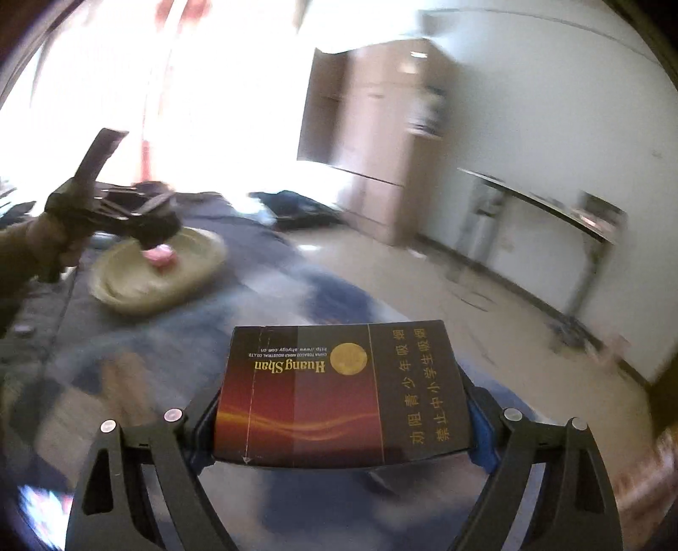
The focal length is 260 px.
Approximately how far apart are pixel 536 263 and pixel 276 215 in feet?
6.87

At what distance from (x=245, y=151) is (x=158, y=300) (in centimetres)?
219.9

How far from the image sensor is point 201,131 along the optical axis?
164.8cm

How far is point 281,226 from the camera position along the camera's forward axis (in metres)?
1.99

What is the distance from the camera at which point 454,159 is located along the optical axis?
6.245ft

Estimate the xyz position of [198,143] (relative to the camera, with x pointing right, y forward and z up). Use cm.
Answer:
(-115.4, 168.6, 117.5)

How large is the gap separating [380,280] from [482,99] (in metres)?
1.77

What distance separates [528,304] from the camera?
5.372 feet

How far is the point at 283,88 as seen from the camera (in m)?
1.87

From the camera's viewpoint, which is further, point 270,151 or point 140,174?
point 270,151

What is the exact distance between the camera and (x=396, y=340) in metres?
0.10

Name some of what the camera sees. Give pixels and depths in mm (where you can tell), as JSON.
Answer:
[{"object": "cream basin", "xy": [127, 293]}, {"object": "dark carton", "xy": [339, 394], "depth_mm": 88}]

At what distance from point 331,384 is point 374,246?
6.671 ft

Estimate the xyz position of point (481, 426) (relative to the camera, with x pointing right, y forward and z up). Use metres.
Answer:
(0.050, 0.073, -0.049)

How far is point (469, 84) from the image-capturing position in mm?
1527

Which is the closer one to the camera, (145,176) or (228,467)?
(228,467)

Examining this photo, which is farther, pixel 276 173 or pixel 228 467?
pixel 276 173

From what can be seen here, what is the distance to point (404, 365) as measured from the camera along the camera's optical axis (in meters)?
0.10
